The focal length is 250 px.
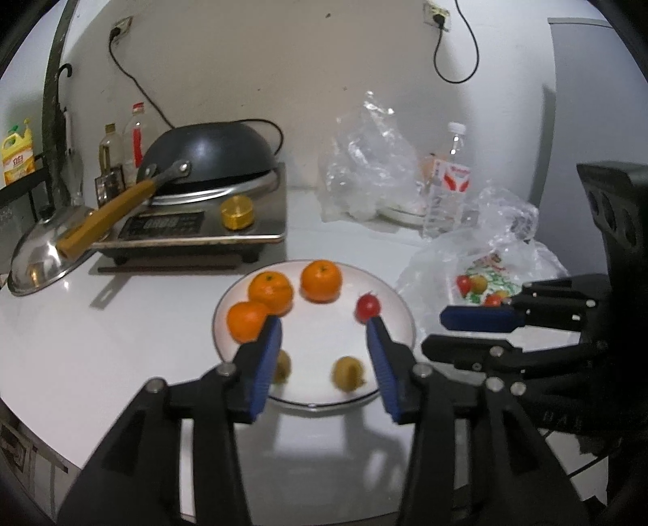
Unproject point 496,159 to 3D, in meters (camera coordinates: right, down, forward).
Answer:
(0.618, -0.359, 0.664)

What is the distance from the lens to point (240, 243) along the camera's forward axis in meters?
0.26

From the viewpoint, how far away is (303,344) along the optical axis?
210 mm

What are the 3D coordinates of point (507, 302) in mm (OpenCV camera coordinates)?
(119, 27, 126)

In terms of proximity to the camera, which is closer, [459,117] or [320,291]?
[320,291]

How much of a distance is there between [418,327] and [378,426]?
0.367 ft

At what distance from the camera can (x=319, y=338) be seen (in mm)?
218

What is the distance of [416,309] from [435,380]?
0.19 meters

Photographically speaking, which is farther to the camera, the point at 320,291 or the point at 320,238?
the point at 320,238

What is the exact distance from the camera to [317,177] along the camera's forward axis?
0.67 m

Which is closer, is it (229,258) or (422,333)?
(422,333)

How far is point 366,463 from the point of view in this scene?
0.406 ft

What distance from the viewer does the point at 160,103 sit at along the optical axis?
1.598 feet

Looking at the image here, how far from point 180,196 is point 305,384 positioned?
29.5 cm

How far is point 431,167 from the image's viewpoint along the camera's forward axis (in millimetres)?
389

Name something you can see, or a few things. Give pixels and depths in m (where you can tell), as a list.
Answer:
- white plate [316, 348]: 0.208 m
- red cherry tomato [368, 307]: 0.228 m
- induction cooker [195, 226]: 0.264 m
- clear plastic bag [482, 283]
- steel lid [37, 259]

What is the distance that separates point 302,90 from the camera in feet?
1.76

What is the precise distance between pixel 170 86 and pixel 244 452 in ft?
2.61
